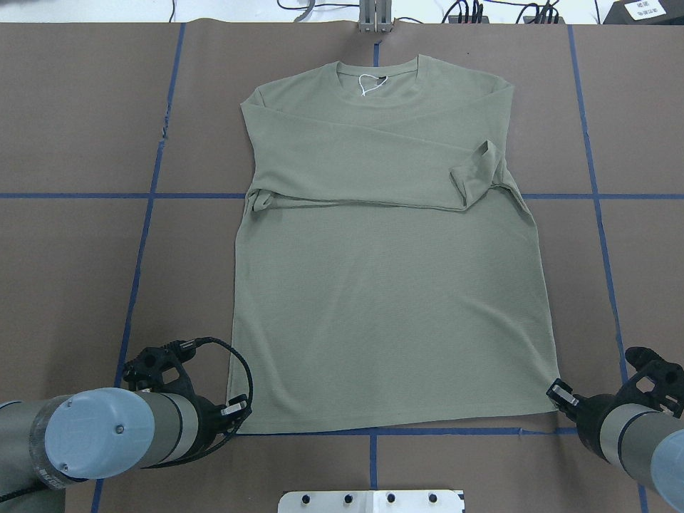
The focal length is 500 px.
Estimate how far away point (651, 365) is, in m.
0.571
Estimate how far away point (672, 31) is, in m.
1.039
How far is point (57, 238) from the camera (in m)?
0.860
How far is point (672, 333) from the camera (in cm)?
82.0
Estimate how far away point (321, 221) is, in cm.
88.1
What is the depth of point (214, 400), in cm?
76.8
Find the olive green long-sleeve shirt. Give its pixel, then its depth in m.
(420, 293), 0.835 m
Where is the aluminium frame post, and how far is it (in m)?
(375, 16), 0.989 m
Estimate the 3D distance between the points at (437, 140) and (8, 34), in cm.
90.9
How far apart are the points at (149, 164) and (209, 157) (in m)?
0.109
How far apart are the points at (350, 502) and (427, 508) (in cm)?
10.9
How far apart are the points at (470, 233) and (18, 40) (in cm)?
100.0
